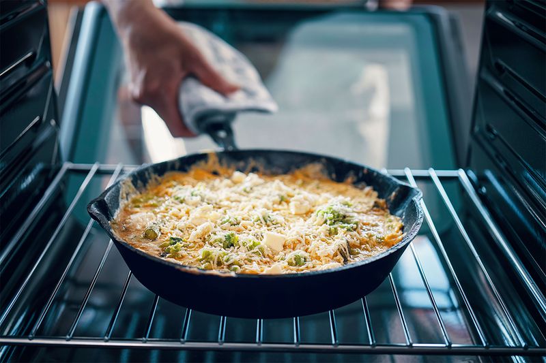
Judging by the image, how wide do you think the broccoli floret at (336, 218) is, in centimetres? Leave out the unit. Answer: 3.8
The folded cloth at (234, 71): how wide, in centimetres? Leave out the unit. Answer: 11.4
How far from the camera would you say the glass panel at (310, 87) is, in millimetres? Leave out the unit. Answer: 1155
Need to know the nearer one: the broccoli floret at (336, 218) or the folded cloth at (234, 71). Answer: broccoli floret
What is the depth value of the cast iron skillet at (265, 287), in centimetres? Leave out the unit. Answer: 68.2
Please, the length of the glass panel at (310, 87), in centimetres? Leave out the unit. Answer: 46.1
